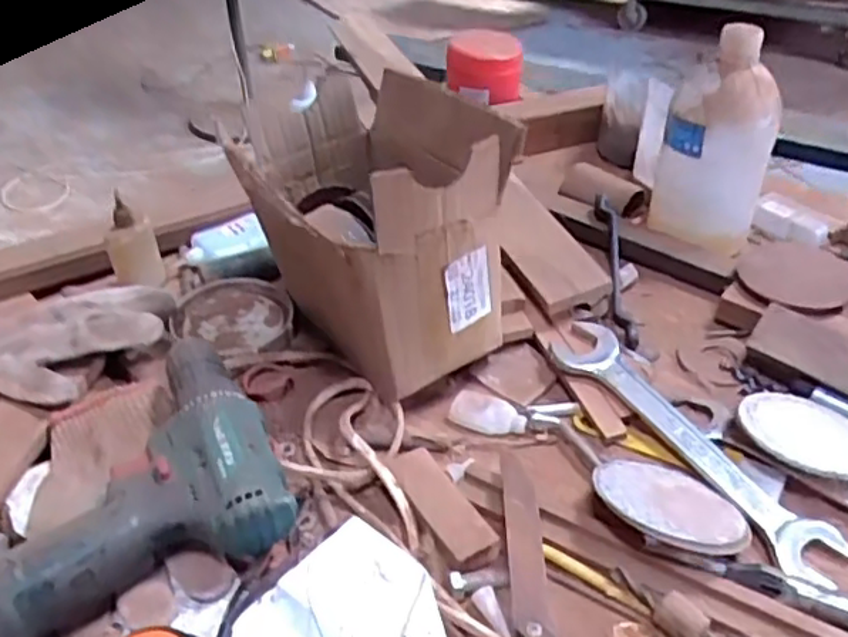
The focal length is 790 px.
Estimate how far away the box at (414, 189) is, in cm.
62.6
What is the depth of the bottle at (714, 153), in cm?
74.0
